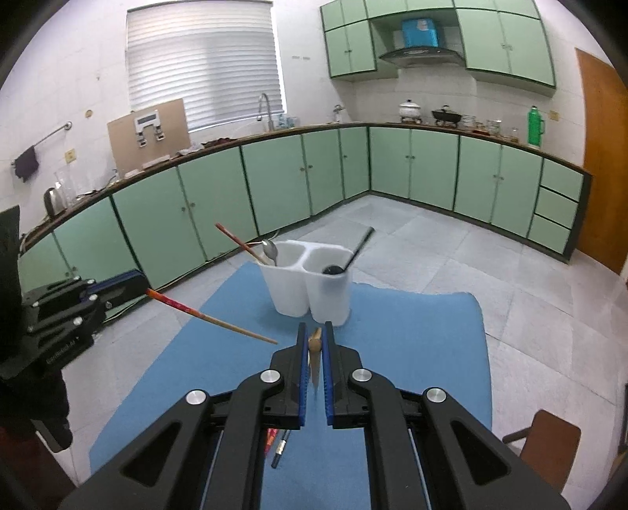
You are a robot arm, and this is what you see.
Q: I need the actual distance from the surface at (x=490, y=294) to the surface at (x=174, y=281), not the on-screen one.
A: approximately 195.1 centimetres
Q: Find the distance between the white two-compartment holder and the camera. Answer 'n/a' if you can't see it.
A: approximately 37.8 centimetres
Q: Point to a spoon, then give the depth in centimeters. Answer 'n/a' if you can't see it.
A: (x=271, y=251), 41.0 centimetres
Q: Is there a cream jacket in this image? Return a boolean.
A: false
